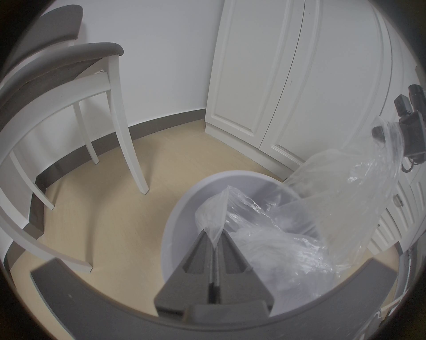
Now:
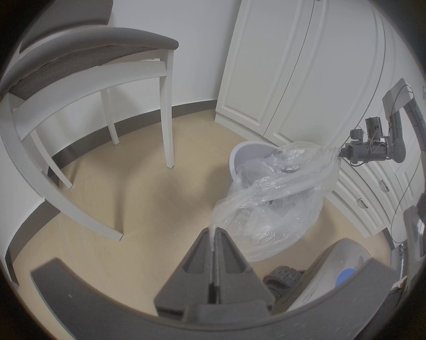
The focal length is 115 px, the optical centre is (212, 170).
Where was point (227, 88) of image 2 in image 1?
[215, 95]
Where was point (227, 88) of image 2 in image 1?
[216, 94]
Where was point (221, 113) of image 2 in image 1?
[211, 123]
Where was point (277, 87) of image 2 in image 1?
[273, 89]
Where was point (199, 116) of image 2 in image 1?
[188, 127]
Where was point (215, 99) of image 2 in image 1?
[204, 108]
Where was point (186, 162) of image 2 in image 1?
[163, 186]
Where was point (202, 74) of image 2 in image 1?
[189, 81]
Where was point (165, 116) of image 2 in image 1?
[121, 138]
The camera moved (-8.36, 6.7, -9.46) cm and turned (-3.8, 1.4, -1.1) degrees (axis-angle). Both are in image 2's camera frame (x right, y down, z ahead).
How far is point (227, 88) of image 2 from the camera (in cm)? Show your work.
In image 1: (216, 94)
Lens distortion: too large to triangulate
Depth ≈ 64.8 cm
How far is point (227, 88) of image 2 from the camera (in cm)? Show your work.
In image 1: (216, 94)
Lens distortion: too large to triangulate
Depth ≈ 64.4 cm
